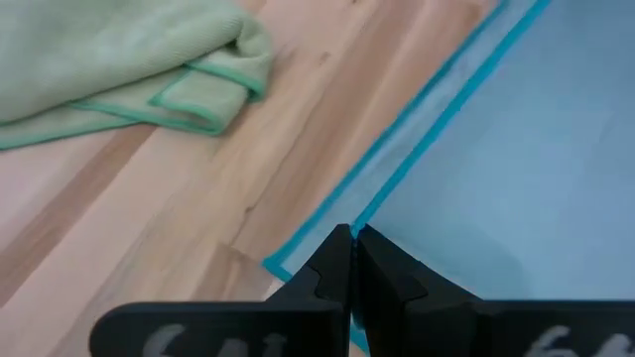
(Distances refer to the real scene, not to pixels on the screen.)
(1) Quick check: how far is point <109, 285> from point <564, 127>? Round it. Reply in plain English.
Solution: The real-world distance between point <109, 285> and point <564, 127> is approximately 11 inches.
(2) I'm trying to tell which is farther from the camera, point <469, 245> or point <564, 127>. Reply in plain English.
Solution: Between point <564, 127> and point <469, 245>, the one that lies farther from the camera is point <564, 127>.
(3) What's the distance between point <146, 292> and point <9, 157>? Round it. Reply in plain English.
Solution: The vector from point <146, 292> to point <9, 157> has a length of 6 inches.
(4) What's the camera depth reading for point <9, 157>? Round it. Reply in plain English.
Solution: In camera coordinates, point <9, 157> has a depth of 9 inches.
(5) Of point <610, 98> and point <109, 285>, which lies nearer to the camera? Reply in plain English.
Solution: Between point <610, 98> and point <109, 285>, the one closer to the camera is point <109, 285>.
(6) How far is point <610, 98> to point <469, 245>? Round it. Reply in plain English.
Solution: The distance from point <610, 98> to point <469, 245> is 6 inches.
(7) Estimate how far from the lens point <261, 242> is. Round it. Reply in plain English.
Solution: Point <261, 242> sits 7 inches from the camera.
